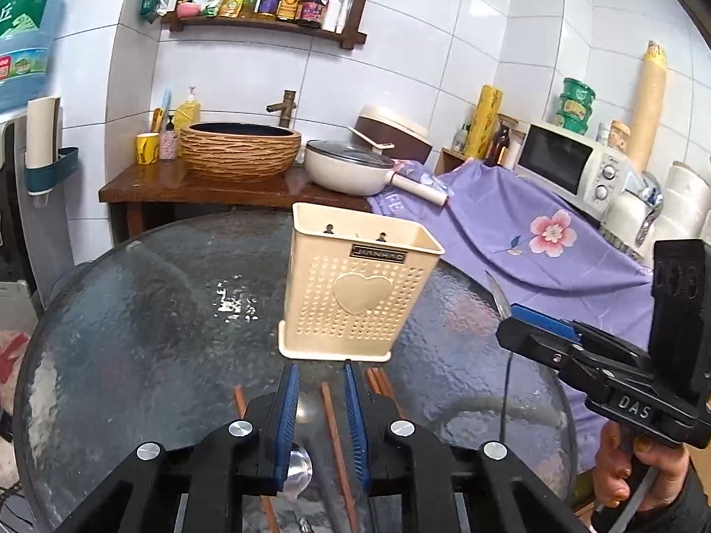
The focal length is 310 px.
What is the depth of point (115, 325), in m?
0.308
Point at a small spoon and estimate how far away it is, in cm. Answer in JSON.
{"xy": [299, 465], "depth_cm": 21.2}
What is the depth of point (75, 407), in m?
0.208
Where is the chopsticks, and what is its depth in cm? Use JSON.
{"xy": [333, 435], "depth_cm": 25.9}
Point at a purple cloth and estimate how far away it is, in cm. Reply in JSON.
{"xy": [522, 215], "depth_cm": 81.9}
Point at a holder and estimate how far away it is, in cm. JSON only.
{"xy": [357, 295], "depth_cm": 29.0}
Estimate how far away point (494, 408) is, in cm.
32.1
